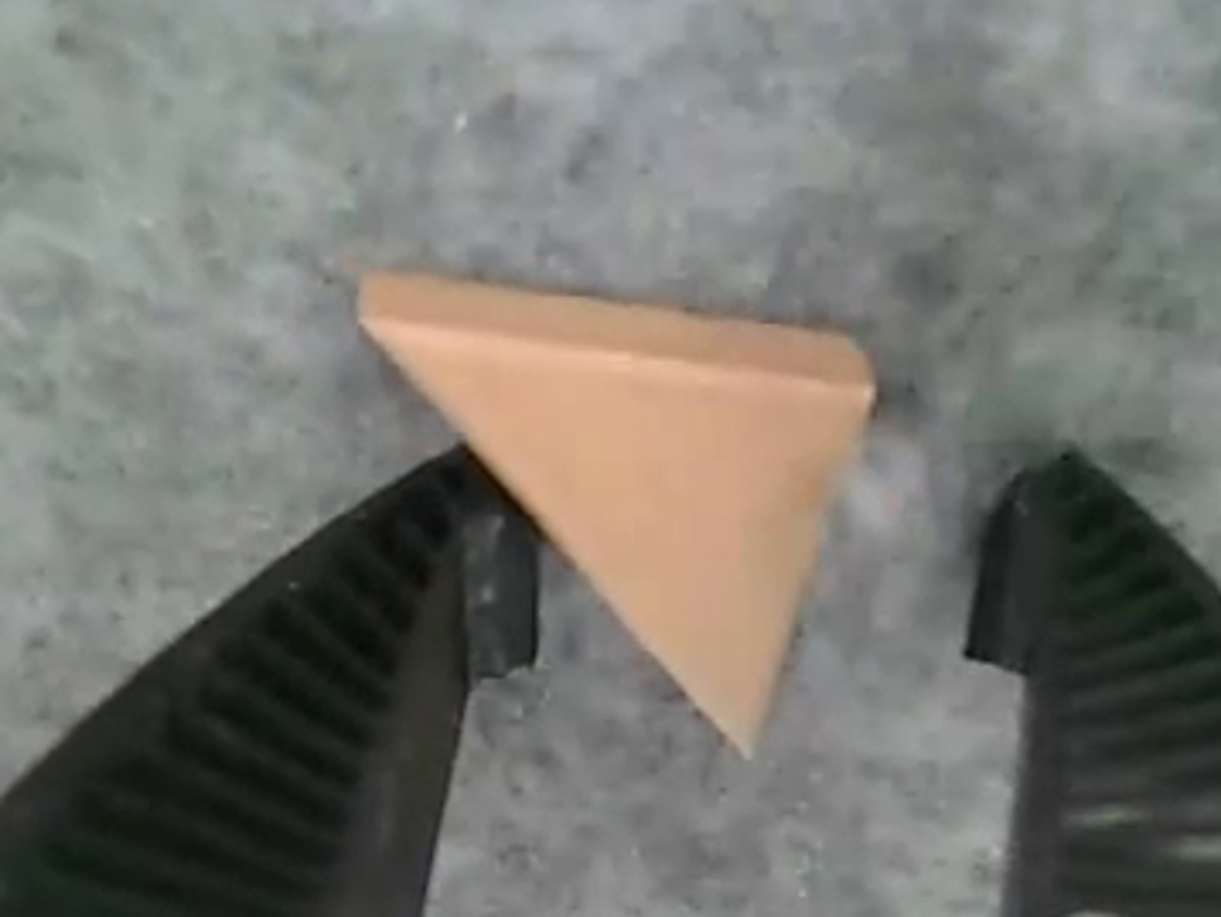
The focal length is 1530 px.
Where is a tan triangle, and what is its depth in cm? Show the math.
Location: (653, 444)
Edges: (541, 527), (772, 324)
Size in pixels = sqrt((772 - 541)^2 + (527 - 324)^2) = 308 px
Real size ≈ 2.3 cm
Depth = focal length * real size / size in pixels = 1530 * 2.3 / 308 = 11.4 cm
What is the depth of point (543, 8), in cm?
10.1
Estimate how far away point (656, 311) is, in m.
0.11
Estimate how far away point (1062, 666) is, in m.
0.10
